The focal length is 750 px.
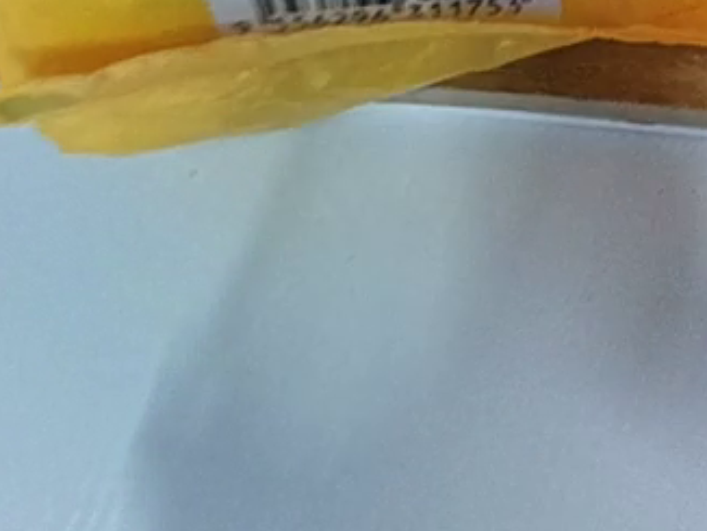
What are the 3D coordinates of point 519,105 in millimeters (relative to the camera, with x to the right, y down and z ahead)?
(32, -30, 137)

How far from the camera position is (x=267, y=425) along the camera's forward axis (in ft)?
0.457

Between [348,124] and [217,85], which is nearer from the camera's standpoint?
[217,85]

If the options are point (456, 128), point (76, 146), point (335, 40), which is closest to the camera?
point (335, 40)

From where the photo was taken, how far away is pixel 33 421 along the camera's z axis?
0.492 feet

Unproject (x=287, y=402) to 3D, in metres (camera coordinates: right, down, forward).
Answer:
(-0.012, 0.026, 0.140)

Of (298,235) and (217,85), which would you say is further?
(298,235)

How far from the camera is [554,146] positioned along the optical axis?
138 millimetres

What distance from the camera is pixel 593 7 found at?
0.313ft

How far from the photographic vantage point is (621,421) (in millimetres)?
126

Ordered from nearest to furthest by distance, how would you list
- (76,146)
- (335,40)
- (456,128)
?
1. (335,40)
2. (76,146)
3. (456,128)

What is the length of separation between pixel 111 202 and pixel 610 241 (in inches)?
4.05

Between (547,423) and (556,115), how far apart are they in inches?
2.24

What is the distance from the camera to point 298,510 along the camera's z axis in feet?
0.444

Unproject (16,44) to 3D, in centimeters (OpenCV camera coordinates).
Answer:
(-4.8, -3.2, 9.7)

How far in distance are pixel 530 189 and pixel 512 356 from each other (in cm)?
3.1

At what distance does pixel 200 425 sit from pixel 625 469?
0.081 meters

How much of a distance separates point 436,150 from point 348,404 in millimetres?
51

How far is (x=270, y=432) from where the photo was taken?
0.139 meters

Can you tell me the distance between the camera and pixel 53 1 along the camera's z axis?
0.093 metres

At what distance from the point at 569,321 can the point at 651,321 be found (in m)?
0.015

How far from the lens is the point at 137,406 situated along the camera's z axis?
14.6 cm
